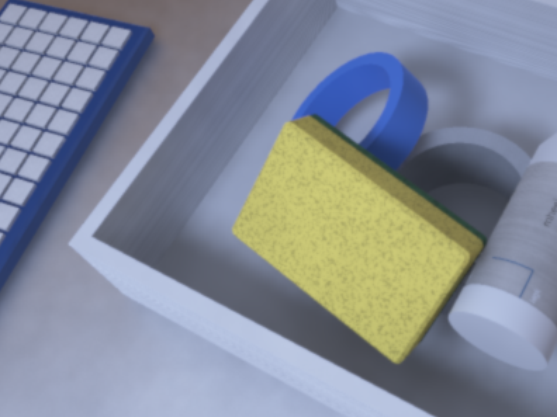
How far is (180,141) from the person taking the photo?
494 mm

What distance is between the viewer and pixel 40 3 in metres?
0.650

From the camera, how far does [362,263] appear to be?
39.8cm

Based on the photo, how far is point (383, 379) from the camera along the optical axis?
1.498 ft

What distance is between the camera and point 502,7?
48.5 cm

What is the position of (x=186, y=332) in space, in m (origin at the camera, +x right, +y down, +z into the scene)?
(-0.054, 0.074, 0.504)

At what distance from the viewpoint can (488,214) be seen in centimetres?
48.6

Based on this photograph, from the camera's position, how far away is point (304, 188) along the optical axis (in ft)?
1.329

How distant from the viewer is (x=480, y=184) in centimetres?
49.5

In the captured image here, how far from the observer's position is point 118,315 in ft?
1.707

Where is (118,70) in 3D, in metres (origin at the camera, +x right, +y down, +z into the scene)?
(-0.113, -0.098, 0.596)
